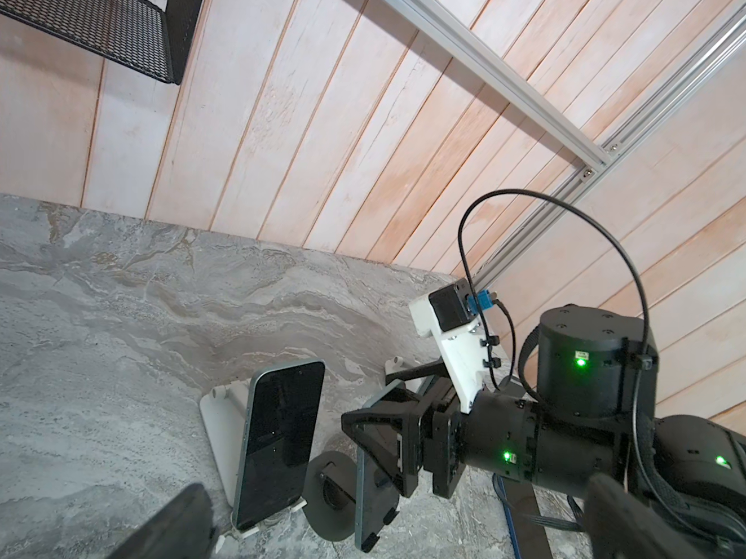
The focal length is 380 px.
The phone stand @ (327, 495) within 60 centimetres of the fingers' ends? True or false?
True
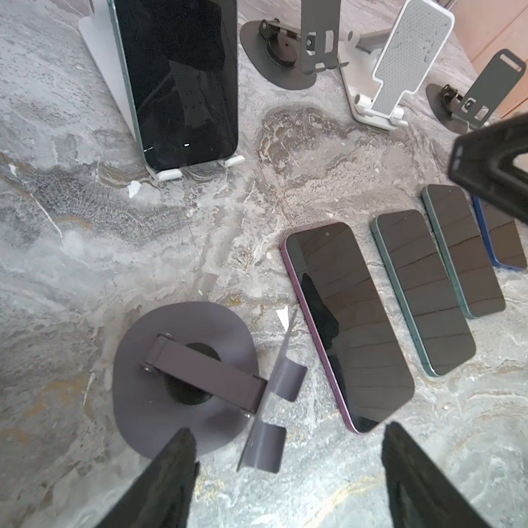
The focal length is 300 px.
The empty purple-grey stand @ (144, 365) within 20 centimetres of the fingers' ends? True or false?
True
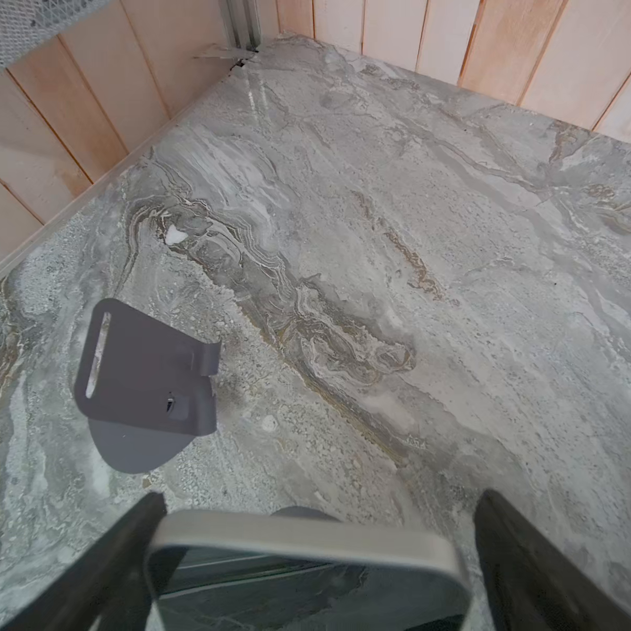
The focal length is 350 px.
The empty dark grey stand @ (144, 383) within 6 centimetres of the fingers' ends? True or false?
False
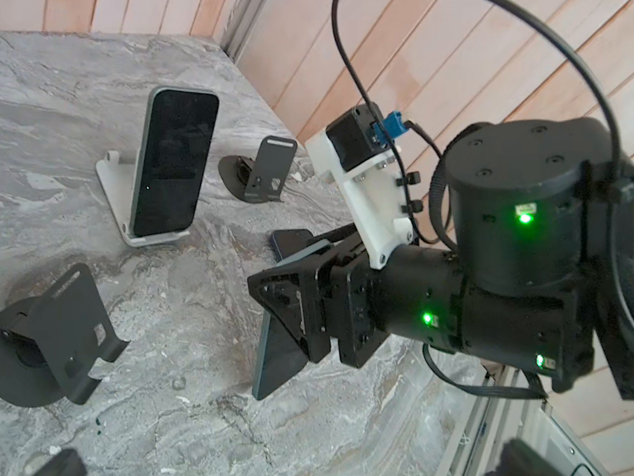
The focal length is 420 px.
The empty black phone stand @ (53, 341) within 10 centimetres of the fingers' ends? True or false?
False
